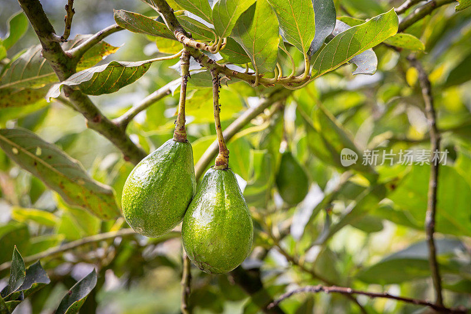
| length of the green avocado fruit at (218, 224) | 0.095 m |
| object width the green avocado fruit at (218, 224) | 0.063 m |
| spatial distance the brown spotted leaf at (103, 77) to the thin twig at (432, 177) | 0.461 m |
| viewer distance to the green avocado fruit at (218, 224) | 0.526 m |
